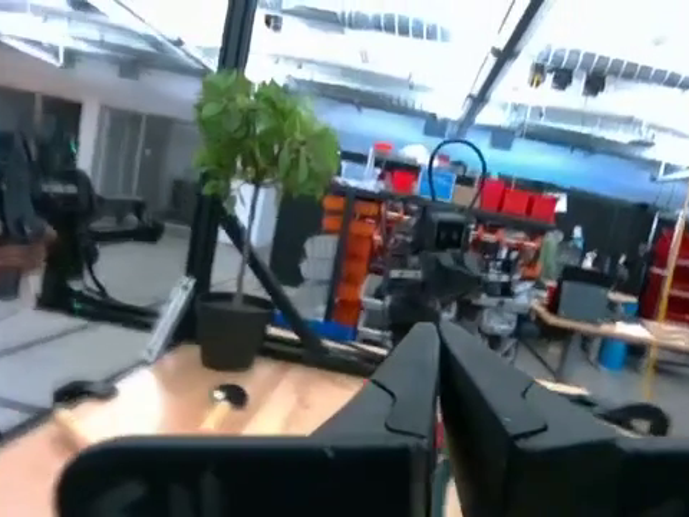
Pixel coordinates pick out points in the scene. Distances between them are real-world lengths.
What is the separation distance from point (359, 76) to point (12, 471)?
4363 mm

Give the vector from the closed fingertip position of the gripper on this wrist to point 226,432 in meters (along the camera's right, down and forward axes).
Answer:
(-0.152, 0.176, 0.424)

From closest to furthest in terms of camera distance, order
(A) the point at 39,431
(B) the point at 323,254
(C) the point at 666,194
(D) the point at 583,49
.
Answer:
(A) the point at 39,431 < (B) the point at 323,254 < (D) the point at 583,49 < (C) the point at 666,194

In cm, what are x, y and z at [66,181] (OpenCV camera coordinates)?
(-44.5, -12.4, 79.1)

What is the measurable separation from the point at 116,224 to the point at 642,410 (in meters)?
0.989

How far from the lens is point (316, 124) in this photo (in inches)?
26.22

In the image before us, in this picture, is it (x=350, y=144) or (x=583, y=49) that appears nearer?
(x=583, y=49)

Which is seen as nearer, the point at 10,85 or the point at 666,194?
the point at 666,194

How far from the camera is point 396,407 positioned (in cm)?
6.5

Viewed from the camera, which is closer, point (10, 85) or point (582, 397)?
point (582, 397)

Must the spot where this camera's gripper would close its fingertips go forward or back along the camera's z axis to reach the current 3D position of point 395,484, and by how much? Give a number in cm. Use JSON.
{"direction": "back", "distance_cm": 7.2}

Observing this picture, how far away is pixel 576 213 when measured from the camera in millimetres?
3853

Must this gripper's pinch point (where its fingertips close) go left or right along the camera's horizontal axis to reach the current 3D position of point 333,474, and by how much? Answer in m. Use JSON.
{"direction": "left", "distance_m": 0.022}

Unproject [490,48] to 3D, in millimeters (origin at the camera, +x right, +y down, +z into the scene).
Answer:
(1183, -1704, 3655)

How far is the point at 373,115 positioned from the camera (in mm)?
4374

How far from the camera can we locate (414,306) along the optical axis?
2.410ft

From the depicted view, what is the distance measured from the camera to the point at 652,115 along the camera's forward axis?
3.818 meters

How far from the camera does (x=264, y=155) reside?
0.659m

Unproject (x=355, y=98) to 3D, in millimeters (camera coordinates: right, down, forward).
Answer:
(112, -1508, 4388)

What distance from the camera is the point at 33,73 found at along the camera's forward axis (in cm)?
448.4

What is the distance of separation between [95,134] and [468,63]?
3.455 metres

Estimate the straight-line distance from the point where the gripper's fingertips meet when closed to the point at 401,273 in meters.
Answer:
0.490

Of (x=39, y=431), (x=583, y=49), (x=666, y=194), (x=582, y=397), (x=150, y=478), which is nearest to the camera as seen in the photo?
(x=150, y=478)

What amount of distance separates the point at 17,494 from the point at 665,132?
4909mm

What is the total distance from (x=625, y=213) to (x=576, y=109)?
3.325 ft

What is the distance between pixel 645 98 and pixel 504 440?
183.40 inches

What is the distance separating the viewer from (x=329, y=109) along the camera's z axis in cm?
443.4
